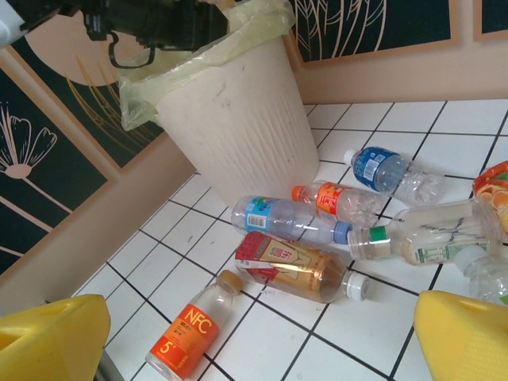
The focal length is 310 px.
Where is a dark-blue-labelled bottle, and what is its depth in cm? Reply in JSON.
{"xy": [381, 169], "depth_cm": 46.0}
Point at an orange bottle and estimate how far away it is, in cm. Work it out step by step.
Pixel: (190, 337)
Edges: (182, 311), (216, 338)
Span in pixels = √((216 - 182)² + (338 - 311)²) = 43 px
Physical span ≈ 5.8 cm
Distance from the camera = focal length · physical span / span in pixels = 310 · 5.8 / 43 = 41.8 cm
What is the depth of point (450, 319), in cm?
7.7
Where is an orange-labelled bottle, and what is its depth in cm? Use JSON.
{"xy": [337, 198], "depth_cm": 45.3}
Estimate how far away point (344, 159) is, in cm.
54.0
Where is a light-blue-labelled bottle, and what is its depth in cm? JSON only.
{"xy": [279, 216], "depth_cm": 47.1}
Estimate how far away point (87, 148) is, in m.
0.713
